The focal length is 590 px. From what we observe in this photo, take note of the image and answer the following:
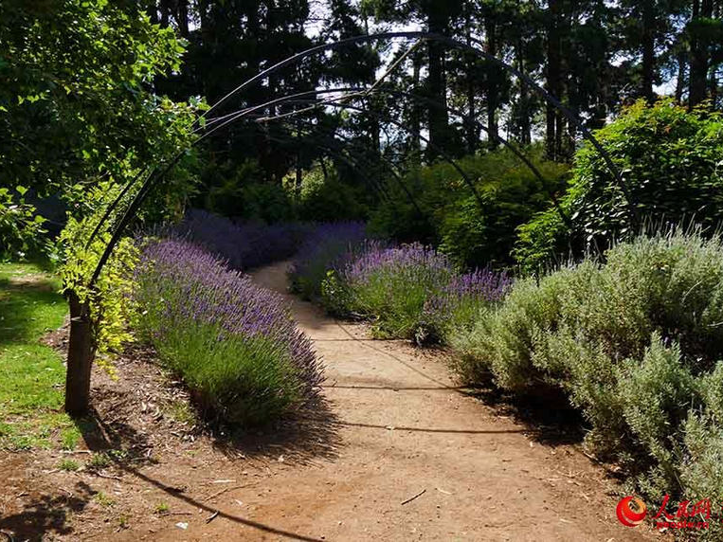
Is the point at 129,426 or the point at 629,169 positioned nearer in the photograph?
the point at 129,426

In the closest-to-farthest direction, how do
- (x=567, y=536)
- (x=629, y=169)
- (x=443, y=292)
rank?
(x=567, y=536)
(x=629, y=169)
(x=443, y=292)

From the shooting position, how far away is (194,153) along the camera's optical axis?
3161mm

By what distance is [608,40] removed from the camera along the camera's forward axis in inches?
743

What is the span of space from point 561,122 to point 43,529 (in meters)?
21.4

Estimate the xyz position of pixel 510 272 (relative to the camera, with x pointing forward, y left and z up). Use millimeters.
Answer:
(7438, -1862, -18)

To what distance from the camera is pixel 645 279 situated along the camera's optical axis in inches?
146

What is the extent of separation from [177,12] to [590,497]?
62.5 feet

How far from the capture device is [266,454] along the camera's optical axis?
3.59 meters

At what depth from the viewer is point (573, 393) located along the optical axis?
3.71 metres

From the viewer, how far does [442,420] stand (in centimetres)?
432

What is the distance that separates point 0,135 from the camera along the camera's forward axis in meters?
2.23

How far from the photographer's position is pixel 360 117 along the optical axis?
2070 centimetres

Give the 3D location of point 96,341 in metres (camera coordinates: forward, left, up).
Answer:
(3.70, 1.67, -0.44)

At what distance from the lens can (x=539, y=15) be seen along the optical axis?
17.7 metres

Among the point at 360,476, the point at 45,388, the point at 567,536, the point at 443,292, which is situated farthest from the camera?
the point at 443,292

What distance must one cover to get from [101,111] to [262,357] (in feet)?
6.35

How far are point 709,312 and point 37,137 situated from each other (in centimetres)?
358

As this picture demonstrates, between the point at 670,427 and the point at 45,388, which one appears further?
the point at 45,388

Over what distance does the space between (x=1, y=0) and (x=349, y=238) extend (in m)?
8.75

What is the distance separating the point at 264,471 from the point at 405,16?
21412 mm

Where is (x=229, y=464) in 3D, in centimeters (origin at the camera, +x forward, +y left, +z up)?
(341, 76, -112)

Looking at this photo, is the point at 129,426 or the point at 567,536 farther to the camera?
the point at 129,426
